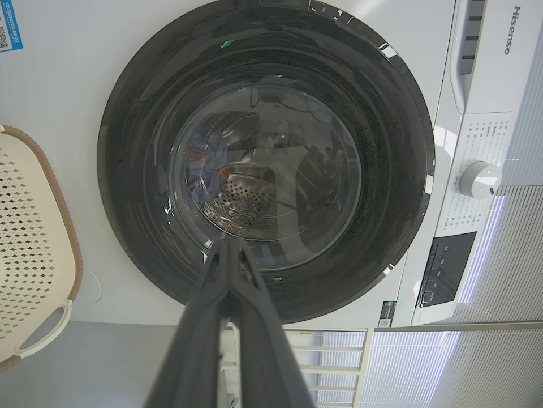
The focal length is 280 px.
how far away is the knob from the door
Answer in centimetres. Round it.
46 centimetres
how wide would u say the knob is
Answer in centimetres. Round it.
5 centimetres
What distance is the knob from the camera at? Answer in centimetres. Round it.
35 centimetres
